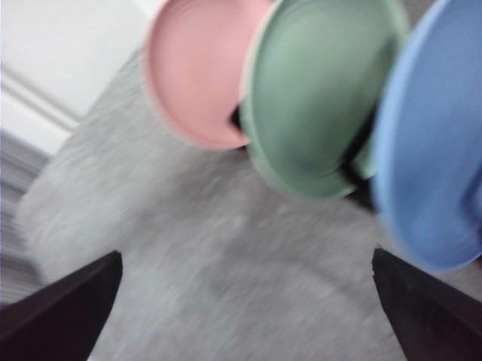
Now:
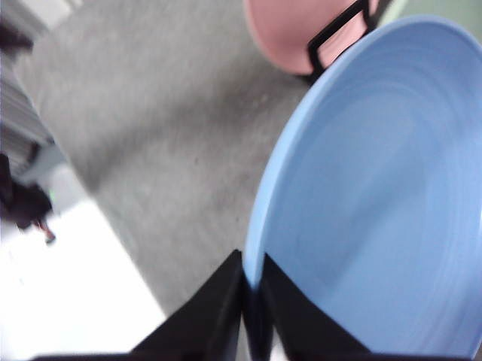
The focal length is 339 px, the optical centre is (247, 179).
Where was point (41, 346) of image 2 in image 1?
out of view
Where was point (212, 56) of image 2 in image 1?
[166, 154]
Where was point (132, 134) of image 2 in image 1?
[106, 250]
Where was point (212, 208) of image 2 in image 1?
[179, 312]
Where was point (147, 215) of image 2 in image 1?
[122, 335]
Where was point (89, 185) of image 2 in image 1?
hidden
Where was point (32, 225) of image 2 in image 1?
out of view
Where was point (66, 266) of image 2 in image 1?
out of view
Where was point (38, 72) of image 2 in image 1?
[33, 213]
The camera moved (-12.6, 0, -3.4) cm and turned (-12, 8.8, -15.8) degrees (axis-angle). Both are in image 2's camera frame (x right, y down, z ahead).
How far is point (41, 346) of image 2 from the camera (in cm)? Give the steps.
Same point in image 1: out of view, so can't triangulate
Depth ≈ 43.9 cm
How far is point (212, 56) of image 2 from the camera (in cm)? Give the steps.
Same point in image 1: (166, 154)
Lens distortion: small
Without the rotation = (166, 154) rotated by (12, -8.8, 15.8) degrees = (125, 47)
Disparity in x = 125 - 212 = -87 px
Pixels from centre = 125 - 247 = -122 px
Depth = (focal length × move right - pixels from centre × move ahead) / disparity = (339 × (-12.6) - (-122) × (-3.4)) / (-87) = (-4271.4 - 414.8) / (-87) = -4686.2 / (-87) = 53.9 cm
